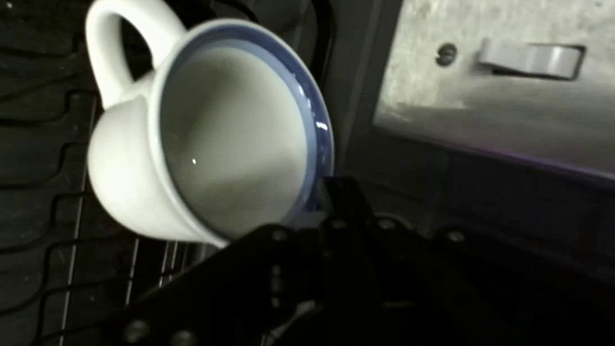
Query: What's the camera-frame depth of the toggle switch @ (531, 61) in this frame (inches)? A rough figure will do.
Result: I'd estimate 5 inches.
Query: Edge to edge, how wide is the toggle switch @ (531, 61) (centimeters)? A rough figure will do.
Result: Around 1 centimeter across.
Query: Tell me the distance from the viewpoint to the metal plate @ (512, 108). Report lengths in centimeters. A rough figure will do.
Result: I'd estimate 14 centimeters.
